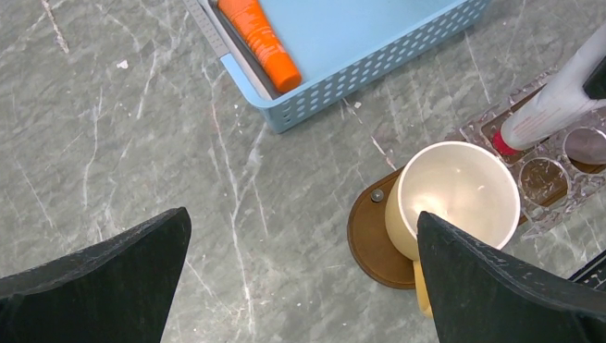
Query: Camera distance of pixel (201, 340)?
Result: 14.0 inches
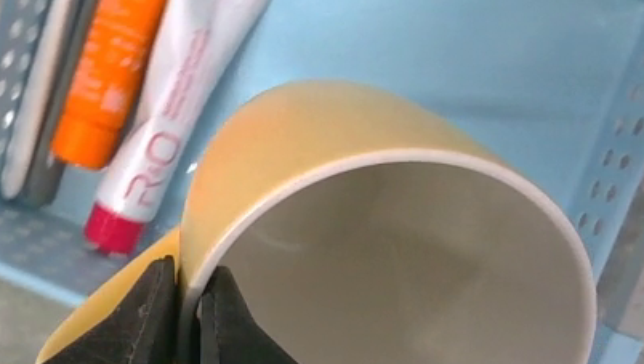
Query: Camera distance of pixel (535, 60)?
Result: 13.4 inches
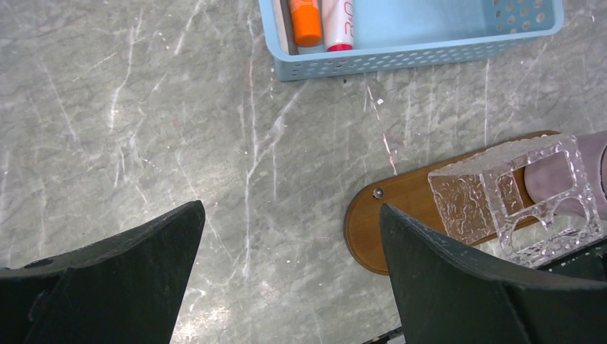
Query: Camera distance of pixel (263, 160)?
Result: 13.2 inches
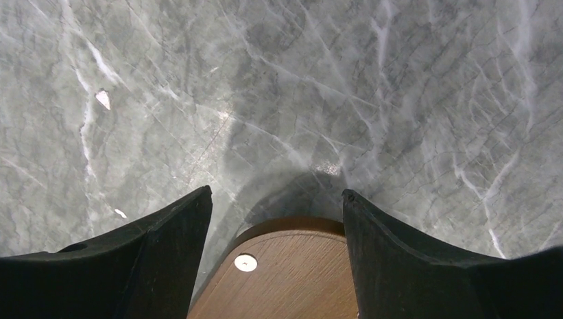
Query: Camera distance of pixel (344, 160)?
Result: 6.0 inches
